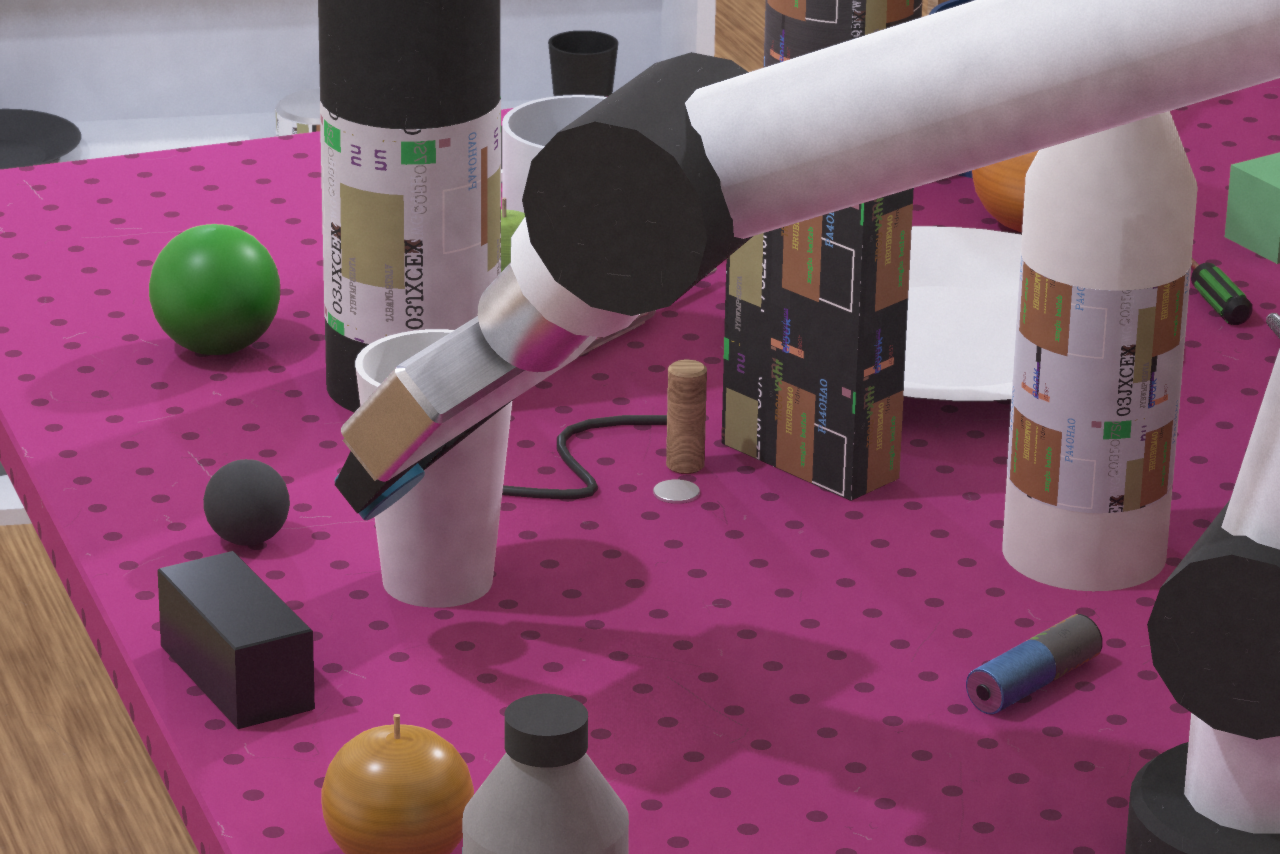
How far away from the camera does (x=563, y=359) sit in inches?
62.29

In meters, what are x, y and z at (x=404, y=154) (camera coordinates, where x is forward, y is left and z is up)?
(1.870, 0.113, 0.130)

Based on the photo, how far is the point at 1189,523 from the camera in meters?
1.846

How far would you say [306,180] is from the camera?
2.212m

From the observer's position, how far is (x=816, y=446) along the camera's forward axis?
1866 mm

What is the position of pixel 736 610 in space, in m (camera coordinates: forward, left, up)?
(1.762, -0.043, -0.083)

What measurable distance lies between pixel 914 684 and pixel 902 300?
21.8cm

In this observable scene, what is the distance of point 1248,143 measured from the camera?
7.496ft

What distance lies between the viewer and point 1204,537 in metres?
1.516

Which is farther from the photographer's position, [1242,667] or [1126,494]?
[1126,494]

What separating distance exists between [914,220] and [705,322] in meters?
0.184

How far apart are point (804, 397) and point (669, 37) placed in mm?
1888

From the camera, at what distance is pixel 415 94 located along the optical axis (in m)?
1.857

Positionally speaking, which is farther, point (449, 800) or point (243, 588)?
point (243, 588)

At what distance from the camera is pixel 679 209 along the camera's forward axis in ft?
4.784

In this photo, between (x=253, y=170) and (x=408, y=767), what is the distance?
2.480 ft

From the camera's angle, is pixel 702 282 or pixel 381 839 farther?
pixel 702 282

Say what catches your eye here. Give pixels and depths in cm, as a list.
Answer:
- cylinder (686, 416): 187.0 cm
